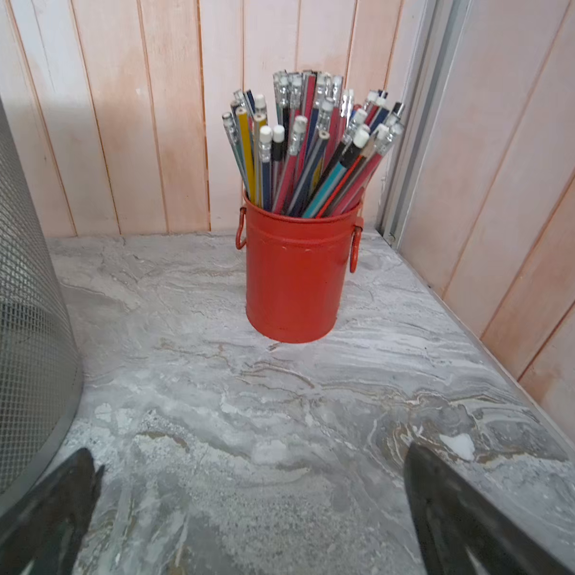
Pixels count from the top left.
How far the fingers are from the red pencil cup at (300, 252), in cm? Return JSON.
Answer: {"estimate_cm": 17.2}
